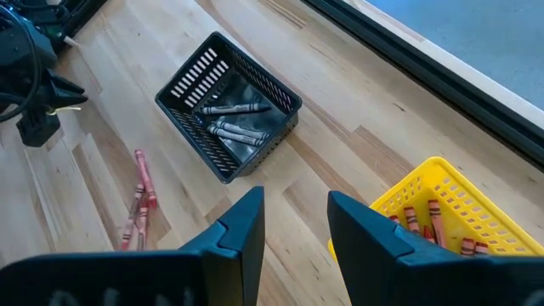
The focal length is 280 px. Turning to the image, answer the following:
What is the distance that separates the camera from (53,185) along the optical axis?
1.434 feet

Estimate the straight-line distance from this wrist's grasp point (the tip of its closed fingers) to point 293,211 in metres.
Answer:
0.19

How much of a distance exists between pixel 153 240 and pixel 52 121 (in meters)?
0.20

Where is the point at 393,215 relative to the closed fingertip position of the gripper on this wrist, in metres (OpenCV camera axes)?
(0.098, 0.039, 0.147)

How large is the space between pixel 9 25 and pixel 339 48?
0.40 meters

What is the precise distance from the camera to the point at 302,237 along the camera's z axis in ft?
0.94

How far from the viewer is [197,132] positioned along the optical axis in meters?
0.33

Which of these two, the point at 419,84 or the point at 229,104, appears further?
the point at 229,104

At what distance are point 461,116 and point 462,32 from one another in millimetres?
1129

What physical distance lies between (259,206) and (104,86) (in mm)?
485

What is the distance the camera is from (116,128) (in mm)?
421

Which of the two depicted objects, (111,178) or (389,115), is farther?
(111,178)

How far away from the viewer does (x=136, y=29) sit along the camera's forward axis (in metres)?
0.47

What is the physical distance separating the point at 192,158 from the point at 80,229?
0.674ft

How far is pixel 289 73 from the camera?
13.45 inches

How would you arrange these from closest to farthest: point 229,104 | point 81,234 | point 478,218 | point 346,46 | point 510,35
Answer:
1. point 478,218
2. point 346,46
3. point 229,104
4. point 81,234
5. point 510,35

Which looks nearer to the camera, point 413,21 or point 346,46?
point 346,46

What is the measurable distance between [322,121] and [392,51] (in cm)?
10.2

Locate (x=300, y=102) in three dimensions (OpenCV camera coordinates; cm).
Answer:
(2.2, -4.9, 26.3)

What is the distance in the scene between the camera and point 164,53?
42.7cm

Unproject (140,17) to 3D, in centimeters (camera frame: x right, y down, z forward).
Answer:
(-23.6, -23.4, 47.0)

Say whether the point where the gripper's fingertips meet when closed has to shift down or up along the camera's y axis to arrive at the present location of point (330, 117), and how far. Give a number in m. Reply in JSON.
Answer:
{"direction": "up", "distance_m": 0.058}

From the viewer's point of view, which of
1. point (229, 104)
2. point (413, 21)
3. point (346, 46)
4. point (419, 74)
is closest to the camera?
point (419, 74)

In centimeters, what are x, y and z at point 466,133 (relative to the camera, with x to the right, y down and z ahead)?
(17.8, -1.8, 25.8)

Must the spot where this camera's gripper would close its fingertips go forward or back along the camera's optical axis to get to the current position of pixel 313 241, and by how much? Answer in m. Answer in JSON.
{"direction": "forward", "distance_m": 0.172}

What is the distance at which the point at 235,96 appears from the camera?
1.172ft

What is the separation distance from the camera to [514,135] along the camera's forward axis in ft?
0.77
